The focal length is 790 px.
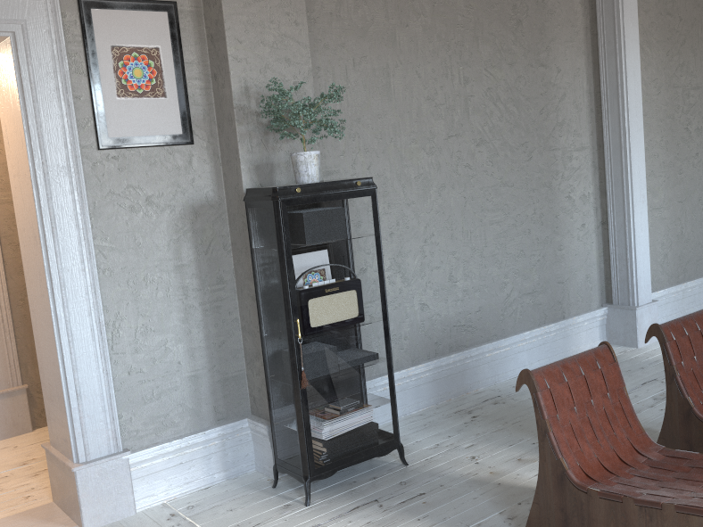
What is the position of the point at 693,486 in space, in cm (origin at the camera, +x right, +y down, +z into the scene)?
(119, 78, 266)

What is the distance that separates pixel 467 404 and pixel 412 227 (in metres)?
1.14

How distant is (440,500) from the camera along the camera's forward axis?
355 cm

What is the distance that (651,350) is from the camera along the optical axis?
5.56m

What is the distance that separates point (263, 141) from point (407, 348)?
1597 mm

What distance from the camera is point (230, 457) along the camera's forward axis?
4.12 meters

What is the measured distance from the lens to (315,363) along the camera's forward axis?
3659 millimetres

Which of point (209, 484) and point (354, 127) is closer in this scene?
point (209, 484)

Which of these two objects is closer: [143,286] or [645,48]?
[143,286]

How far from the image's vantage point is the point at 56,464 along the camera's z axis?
388cm

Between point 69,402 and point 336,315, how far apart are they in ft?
4.10

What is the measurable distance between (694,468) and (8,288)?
13.8ft

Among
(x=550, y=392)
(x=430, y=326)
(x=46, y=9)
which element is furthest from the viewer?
(x=430, y=326)

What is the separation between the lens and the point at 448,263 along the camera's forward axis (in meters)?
4.94

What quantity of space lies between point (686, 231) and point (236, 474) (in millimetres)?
4379

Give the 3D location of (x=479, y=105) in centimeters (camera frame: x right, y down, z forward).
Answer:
(82, -102, 503)

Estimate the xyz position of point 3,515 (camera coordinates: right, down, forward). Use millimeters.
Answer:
(-1675, 1220, 3986)

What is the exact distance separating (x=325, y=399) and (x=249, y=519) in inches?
24.4

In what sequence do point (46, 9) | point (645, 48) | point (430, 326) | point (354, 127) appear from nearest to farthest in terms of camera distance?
point (46, 9)
point (354, 127)
point (430, 326)
point (645, 48)

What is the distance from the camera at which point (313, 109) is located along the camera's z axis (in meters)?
3.73

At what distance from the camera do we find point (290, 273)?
3558mm

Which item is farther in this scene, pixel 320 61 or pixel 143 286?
pixel 320 61

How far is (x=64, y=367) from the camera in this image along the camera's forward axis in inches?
143
